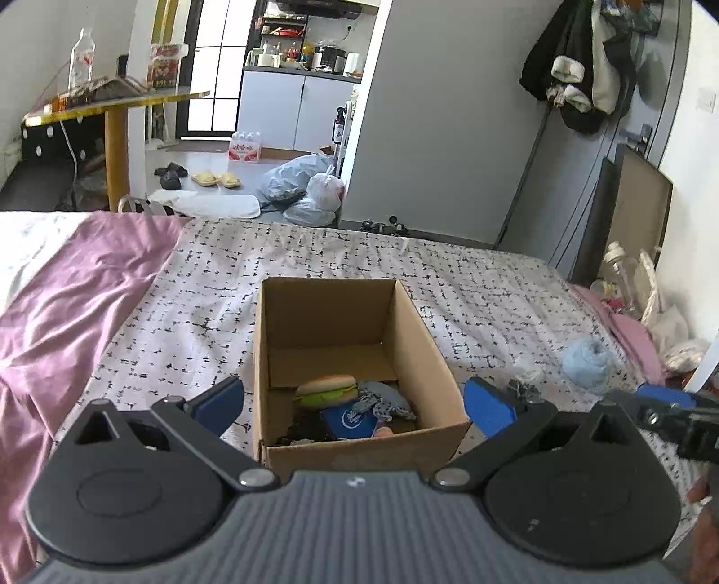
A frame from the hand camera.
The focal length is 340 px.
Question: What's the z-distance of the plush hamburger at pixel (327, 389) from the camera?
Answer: approximately 32.0 centimetres

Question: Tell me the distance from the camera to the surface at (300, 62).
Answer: approximately 226.6 centimetres

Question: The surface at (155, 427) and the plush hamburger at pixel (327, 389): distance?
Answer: approximately 25.2 centimetres

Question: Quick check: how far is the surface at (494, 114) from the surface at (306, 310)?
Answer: approximately 155.7 centimetres

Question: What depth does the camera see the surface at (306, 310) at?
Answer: approximately 38.5 centimetres

